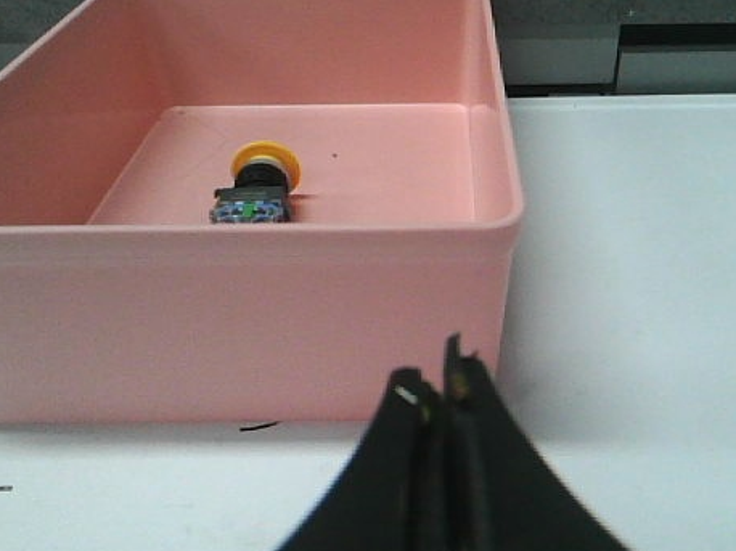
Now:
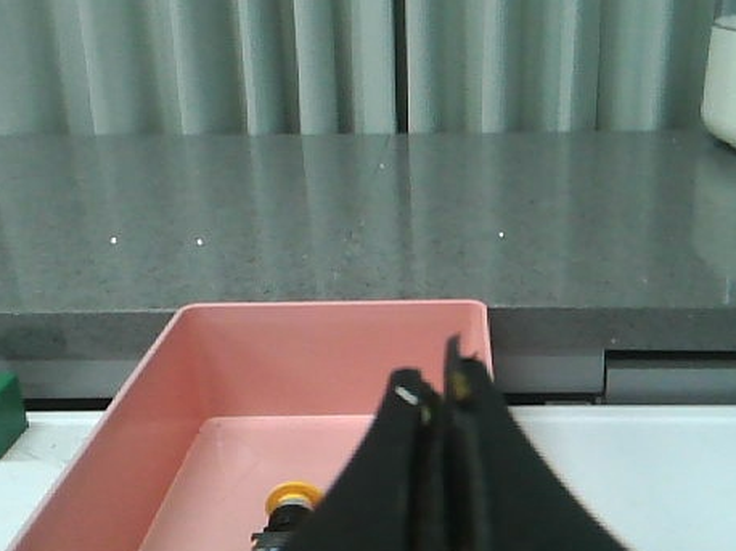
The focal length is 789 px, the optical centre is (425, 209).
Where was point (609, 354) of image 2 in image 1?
[625, 33]
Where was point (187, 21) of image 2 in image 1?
out of view
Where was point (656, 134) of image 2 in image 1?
out of view
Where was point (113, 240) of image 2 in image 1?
out of view
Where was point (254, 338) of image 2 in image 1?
[214, 7]
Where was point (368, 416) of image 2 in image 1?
[351, 103]
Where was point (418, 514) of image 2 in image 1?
on the gripper
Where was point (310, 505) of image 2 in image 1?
[284, 164]
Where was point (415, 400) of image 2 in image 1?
on the gripper
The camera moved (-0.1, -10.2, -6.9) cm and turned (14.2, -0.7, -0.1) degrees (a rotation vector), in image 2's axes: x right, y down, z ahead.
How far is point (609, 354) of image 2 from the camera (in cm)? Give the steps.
Match in image 1: (625, 33)
Lens distortion: small
Corrected for the turn = (625, 33) rotated by (-14.2, 0.7, 0.1) degrees = (631, 232)
Parallax in y = 232 - 354 = -122 px
Pixels from centre = 232 - 209 = 23 px
Depth = (focal length * move down - pixels from centre * move ahead) / parallax = (789 * (-10.2) - 23 * (-6.9)) / (-122) = (-8047.8 - (-158.7)) / (-122) = -7889.1 / (-122) = 64.7 cm
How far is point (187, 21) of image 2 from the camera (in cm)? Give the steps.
Match in image 1: out of view, so can't triangulate
Depth ≈ 119.2 cm
